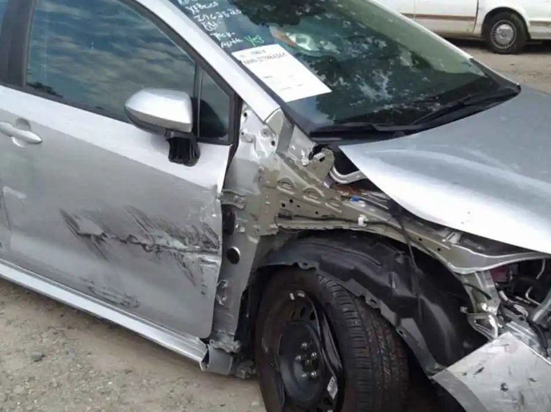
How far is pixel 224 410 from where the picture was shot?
3476mm

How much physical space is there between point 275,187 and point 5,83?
1.51 m

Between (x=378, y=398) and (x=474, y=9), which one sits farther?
(x=474, y=9)

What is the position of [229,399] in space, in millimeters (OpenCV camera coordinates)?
(-190, 796, 3555)

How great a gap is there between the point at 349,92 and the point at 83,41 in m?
1.15

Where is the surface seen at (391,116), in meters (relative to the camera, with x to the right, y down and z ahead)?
(0.43, -0.33, 3.26)

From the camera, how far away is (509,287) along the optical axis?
8.72ft

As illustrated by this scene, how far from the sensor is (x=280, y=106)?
3.10 metres

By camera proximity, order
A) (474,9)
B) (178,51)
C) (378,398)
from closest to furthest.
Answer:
(378,398) → (178,51) → (474,9)

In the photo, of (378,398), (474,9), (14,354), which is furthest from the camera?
(474,9)

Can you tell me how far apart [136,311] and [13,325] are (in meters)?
0.99

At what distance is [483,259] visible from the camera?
2610 mm

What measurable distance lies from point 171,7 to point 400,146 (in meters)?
1.07

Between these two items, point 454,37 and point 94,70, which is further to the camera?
point 454,37

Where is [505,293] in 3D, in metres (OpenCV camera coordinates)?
(0.70, 0.27, 2.64)

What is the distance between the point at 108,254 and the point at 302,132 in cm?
103

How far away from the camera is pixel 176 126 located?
3073 millimetres

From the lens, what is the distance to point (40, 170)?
3671 mm

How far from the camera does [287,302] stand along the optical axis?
3.07 meters

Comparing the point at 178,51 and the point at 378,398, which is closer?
the point at 378,398

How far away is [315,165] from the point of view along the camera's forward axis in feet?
9.72

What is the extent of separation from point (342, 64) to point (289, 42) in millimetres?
234

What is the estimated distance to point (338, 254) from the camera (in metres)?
2.91
